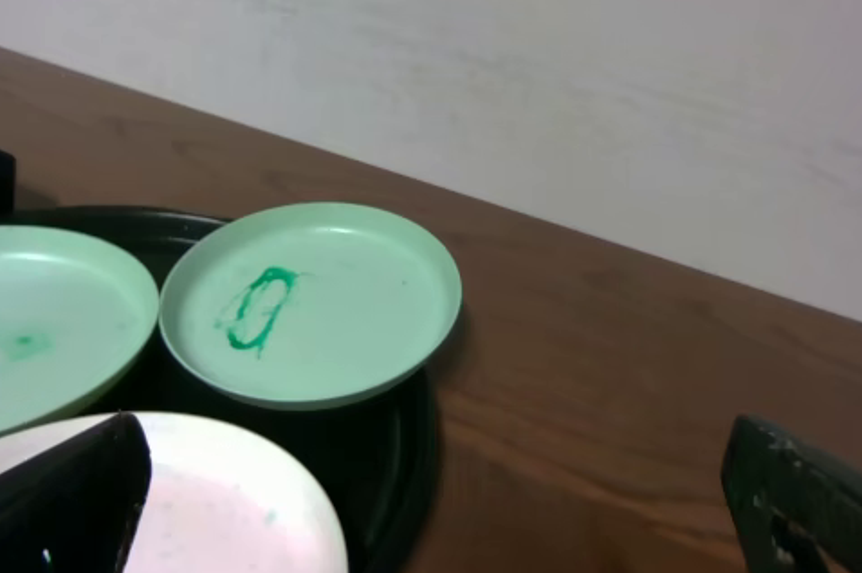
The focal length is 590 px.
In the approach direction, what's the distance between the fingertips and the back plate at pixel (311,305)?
10.1 inches.
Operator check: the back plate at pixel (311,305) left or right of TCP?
Left.
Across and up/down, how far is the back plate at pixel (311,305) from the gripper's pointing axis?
3.0 inches left; 4.6 inches down.
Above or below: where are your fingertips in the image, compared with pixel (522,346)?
Below.
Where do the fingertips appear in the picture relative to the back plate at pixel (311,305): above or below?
Below.
